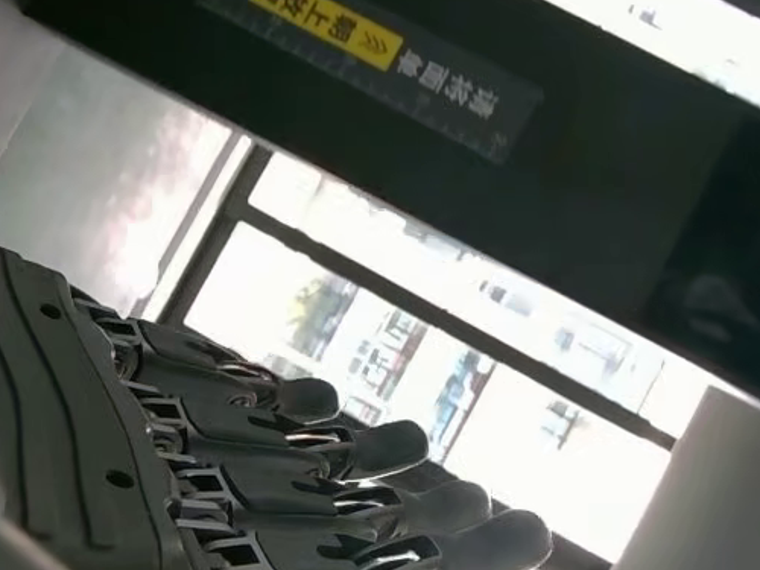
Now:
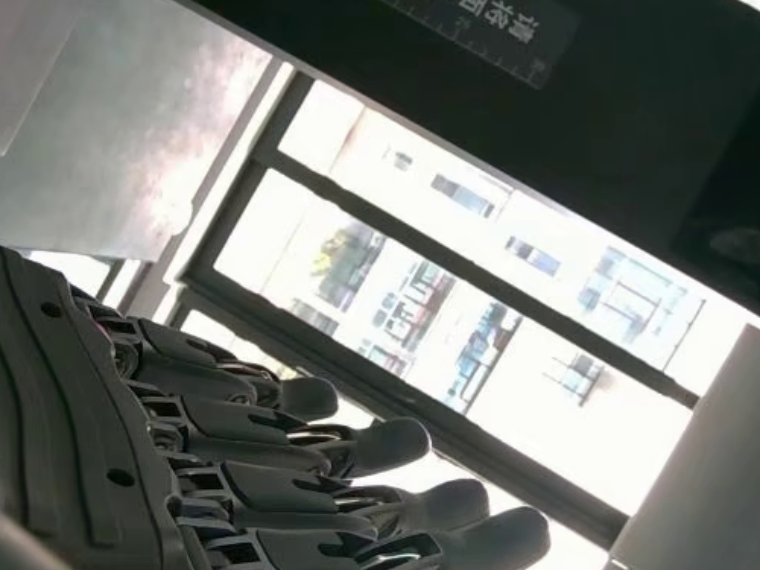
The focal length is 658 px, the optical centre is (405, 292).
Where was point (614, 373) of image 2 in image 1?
[590, 416]
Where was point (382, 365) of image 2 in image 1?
[357, 414]
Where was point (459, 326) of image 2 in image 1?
[435, 371]
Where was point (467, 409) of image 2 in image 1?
[445, 455]
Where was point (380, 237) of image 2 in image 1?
[353, 287]
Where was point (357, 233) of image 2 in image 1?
[330, 282]
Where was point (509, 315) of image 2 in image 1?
[484, 360]
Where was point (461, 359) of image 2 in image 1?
[438, 404]
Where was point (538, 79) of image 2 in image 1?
[500, 154]
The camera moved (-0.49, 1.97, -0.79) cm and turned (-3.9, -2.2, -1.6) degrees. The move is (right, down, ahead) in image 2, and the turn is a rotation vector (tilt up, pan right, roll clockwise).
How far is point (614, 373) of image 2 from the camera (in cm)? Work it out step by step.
Same point in image 1: (590, 416)
Lens distortion: small
With the camera's turn undone = (590, 416) rotated by (3.9, 2.2, 1.6) degrees = (612, 377)
Shift in y = 377 - 373 = 4 px, too small to triangulate
Depth by eye ≈ 294.1 cm
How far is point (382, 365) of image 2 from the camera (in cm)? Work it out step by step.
Same point in image 1: (357, 414)
Lens distortion: small
With the camera's turn undone = (357, 414) rotated by (3.9, 2.2, 1.6) degrees = (380, 367)
Shift in x = 380 - 382 = -2 px, too small to triangulate
Depth by eye ≈ 298.5 cm
